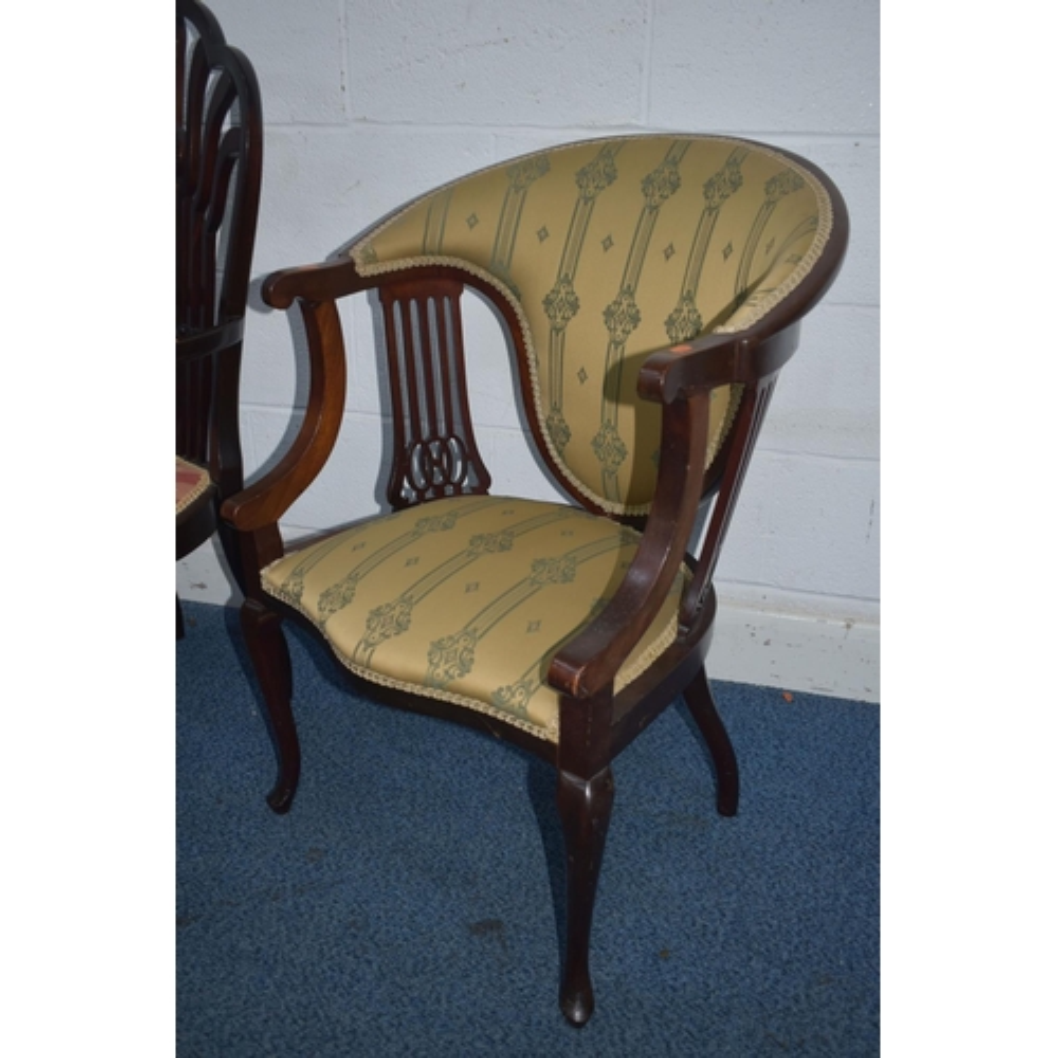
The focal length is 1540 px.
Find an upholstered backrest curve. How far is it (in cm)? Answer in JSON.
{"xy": [616, 276], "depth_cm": 175.8}
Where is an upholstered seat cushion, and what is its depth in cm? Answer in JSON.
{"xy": [466, 597], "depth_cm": 164.3}
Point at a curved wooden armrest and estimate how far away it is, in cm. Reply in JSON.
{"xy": [671, 491], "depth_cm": 147.8}
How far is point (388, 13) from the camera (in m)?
2.039
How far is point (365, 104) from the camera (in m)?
2.094
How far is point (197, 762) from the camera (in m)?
2.070
